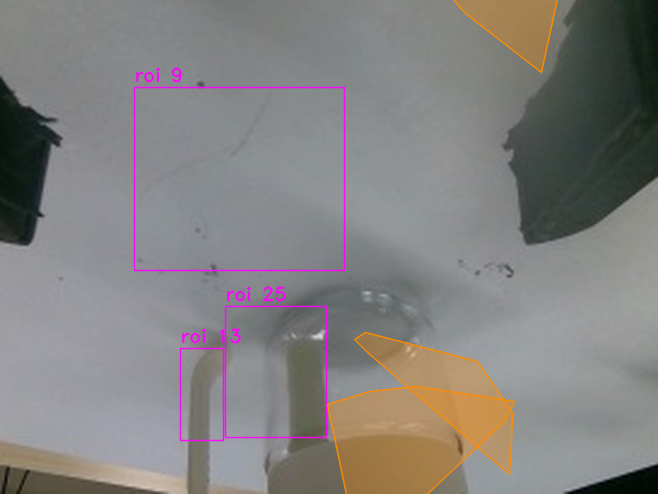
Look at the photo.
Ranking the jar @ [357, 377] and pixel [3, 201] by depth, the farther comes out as the jar @ [357, 377].
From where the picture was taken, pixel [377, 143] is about 177 millimeters away.
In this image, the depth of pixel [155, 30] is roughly 143 millimeters.
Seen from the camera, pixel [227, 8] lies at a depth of 140 millimeters.
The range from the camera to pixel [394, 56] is 154 millimeters.
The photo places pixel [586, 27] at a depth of 68 millimeters.
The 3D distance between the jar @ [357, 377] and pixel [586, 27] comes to 161 millimeters.
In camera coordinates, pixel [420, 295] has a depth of 244 millimeters.
